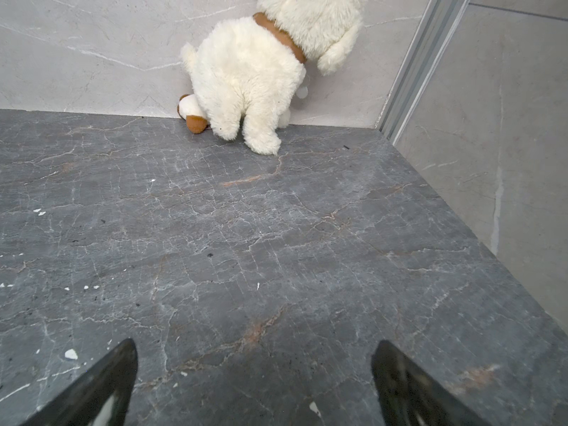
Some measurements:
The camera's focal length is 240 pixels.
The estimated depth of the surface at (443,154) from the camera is 16.4 in.
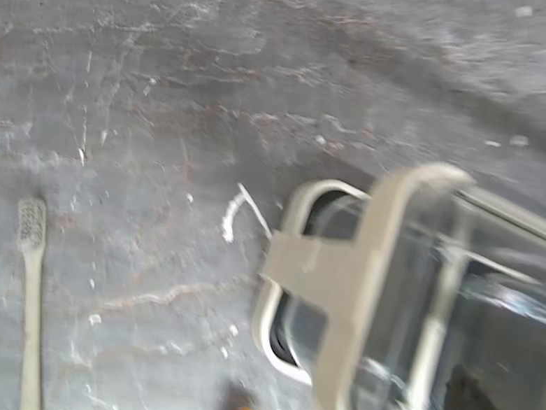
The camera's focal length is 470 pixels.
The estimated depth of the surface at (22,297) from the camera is 7.9 in.
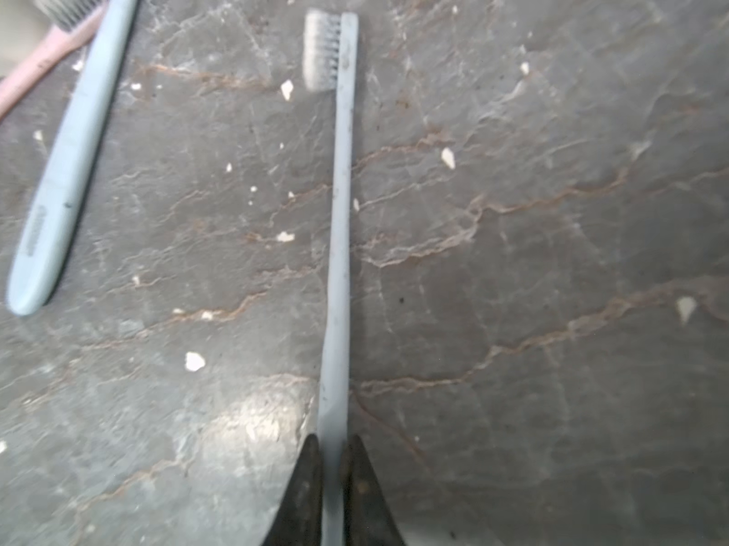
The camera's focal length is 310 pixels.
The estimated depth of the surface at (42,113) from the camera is 4.4 in.
